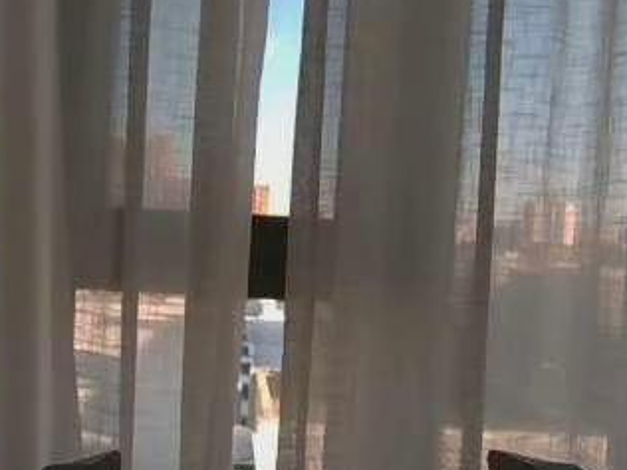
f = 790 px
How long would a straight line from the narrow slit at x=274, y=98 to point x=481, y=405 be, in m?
~0.716 metres
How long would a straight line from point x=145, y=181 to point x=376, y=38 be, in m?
~0.515 metres
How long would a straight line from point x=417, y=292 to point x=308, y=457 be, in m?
~0.374 metres
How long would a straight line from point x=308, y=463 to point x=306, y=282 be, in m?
~0.341 metres
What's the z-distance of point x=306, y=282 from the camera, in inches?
~58.4 inches
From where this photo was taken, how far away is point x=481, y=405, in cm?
~150.6 centimetres
